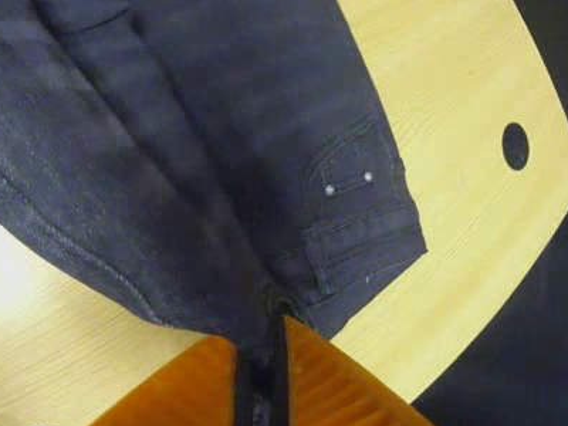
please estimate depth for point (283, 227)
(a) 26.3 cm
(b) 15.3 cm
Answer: a
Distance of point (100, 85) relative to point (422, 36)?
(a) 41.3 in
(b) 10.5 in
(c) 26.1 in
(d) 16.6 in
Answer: b
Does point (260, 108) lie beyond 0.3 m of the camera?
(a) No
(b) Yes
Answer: a
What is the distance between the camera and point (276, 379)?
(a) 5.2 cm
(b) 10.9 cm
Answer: b
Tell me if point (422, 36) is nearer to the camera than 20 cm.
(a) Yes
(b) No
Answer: b
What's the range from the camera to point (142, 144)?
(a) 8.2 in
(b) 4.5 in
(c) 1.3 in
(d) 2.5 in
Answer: a
